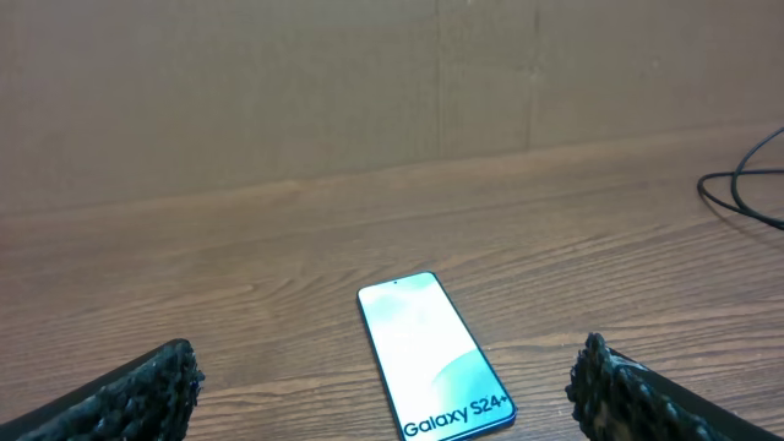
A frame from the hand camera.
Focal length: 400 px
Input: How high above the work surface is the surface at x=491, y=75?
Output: 0.118 metres
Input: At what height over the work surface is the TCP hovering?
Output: 0.168 metres
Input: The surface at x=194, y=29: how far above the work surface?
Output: 0.215 metres
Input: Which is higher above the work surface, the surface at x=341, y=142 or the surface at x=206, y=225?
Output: the surface at x=341, y=142
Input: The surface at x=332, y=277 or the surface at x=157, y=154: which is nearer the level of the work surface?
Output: the surface at x=332, y=277
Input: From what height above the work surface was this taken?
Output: 0.246 metres
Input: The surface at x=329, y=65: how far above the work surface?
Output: 0.154 metres
